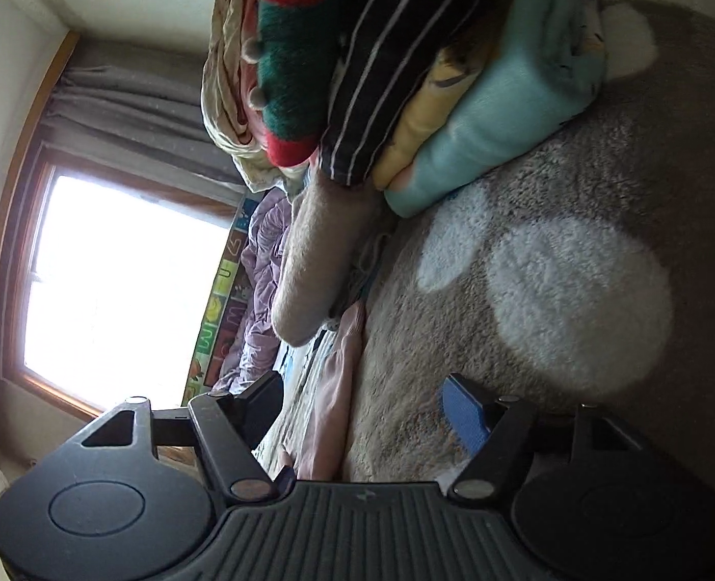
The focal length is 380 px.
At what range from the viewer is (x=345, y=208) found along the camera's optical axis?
0.249 m

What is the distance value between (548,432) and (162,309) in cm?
217.9

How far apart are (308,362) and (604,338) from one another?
49.4 centimetres

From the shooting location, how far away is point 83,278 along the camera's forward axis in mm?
1833

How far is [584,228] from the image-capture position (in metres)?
0.104

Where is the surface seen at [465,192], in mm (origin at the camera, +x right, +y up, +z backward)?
(57, 52, -191)

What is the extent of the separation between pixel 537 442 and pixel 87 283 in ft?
7.931

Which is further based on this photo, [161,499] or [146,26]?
[146,26]

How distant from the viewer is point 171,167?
5.613 feet

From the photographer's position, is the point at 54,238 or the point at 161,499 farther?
the point at 54,238

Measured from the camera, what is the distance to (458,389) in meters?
0.106

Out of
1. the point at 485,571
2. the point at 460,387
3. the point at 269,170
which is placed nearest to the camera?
the point at 485,571

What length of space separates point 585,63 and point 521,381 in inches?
4.50

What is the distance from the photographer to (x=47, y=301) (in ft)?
5.913

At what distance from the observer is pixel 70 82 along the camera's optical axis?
4.912ft

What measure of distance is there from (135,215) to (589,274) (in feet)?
7.328

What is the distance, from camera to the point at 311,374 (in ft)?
1.566

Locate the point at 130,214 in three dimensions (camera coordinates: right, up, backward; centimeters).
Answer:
(-129.0, 42.9, -184.1)

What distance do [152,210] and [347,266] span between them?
1.972 meters

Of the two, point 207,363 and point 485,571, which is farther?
point 207,363

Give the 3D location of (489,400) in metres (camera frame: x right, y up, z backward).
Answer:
(0.034, -0.029, -0.092)

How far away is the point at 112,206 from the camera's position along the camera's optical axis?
5.958 ft

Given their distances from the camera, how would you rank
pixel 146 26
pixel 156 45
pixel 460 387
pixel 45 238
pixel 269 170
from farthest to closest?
1. pixel 45 238
2. pixel 156 45
3. pixel 146 26
4. pixel 269 170
5. pixel 460 387
